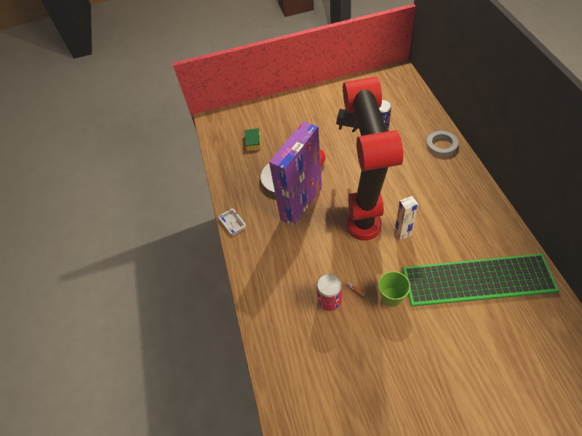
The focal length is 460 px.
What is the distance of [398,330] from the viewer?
1.332 metres

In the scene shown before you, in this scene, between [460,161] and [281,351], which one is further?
[460,161]

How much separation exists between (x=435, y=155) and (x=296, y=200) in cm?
58.2

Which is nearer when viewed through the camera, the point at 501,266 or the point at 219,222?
the point at 501,266

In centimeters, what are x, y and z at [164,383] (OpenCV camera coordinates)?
(-57.6, 75.5, 207.7)

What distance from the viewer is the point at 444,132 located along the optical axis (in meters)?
1.725

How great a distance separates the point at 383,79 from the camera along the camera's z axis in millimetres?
1965

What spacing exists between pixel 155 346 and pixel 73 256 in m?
0.769

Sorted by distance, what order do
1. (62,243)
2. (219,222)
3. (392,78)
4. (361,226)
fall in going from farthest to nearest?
(62,243)
(392,78)
(219,222)
(361,226)

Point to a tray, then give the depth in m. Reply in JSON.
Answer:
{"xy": [232, 221], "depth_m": 1.605}

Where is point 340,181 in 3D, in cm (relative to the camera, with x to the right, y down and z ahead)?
(18.0, -13.5, 166.8)

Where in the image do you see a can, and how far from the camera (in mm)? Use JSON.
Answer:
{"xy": [329, 292], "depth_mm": 1301}

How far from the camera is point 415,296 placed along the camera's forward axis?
4.503 feet

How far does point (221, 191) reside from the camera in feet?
5.554

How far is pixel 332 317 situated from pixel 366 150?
21.70 inches

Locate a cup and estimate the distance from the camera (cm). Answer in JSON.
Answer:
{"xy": [393, 288], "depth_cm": 140.4}

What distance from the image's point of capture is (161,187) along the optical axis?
2.750m

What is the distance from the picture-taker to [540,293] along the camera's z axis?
1345mm

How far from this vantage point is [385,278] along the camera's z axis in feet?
4.474

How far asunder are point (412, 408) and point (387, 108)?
103.2 centimetres
